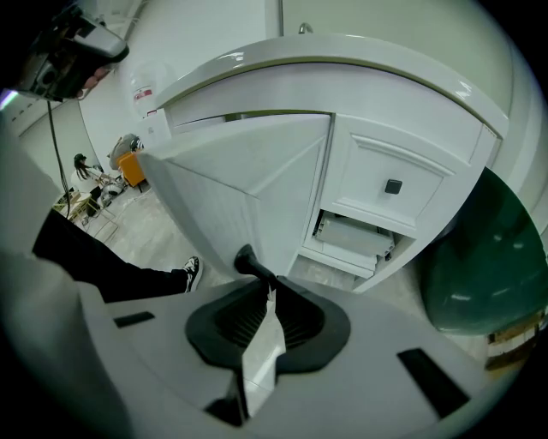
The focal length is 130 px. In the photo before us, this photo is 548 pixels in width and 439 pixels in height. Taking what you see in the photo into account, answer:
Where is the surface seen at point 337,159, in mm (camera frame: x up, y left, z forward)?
(110, -126, 230)

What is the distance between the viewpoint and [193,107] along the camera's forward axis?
29.4 cm

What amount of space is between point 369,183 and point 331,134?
0.413ft

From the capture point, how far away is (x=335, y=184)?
0.267 metres

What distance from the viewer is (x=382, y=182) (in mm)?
210

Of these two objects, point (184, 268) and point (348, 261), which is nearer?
point (348, 261)

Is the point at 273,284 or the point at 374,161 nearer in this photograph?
the point at 273,284

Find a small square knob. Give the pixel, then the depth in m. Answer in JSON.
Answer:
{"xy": [392, 186], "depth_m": 0.196}

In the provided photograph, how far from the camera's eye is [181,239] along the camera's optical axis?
79.3 centimetres

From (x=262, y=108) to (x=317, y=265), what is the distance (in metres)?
0.678

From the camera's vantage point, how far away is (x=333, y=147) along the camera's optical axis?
218 millimetres

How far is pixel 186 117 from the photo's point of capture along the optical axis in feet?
1.092

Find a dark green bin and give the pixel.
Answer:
(488, 266)

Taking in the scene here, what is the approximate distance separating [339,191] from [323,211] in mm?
139

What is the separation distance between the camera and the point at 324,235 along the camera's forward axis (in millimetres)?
426

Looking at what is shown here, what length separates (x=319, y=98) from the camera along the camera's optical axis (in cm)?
17.7

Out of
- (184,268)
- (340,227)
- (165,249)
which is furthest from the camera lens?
(165,249)

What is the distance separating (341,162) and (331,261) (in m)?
0.384

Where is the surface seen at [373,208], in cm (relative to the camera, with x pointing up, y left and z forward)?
(1.5, -22.8, 25.3)
